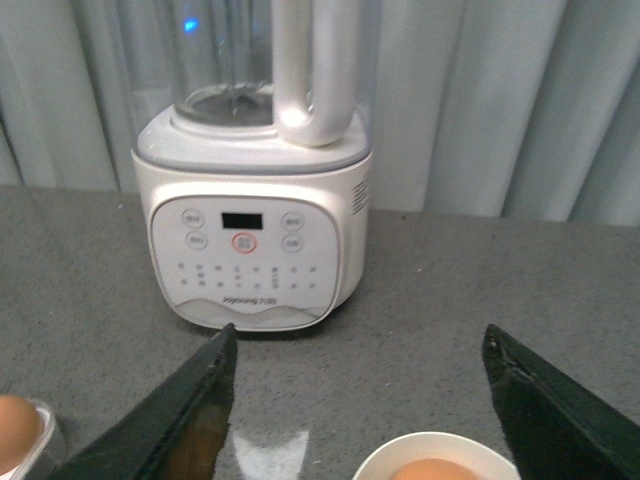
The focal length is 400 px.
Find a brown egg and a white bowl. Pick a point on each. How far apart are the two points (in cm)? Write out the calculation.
Brown egg: pixel (21, 422), depth ≈ 24.6 cm
White bowl: pixel (412, 447), depth ≈ 23.9 cm
Difference across the image ≈ 24.2 cm
Depth difference = 24.6 - 23.9 = 0.7 cm
Distance = √(difference across the image² + depth difference²) = √(24.2² + 0.7²) = 24.2 cm
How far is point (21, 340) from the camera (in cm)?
37.0
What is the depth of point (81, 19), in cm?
48.1
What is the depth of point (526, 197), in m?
0.600
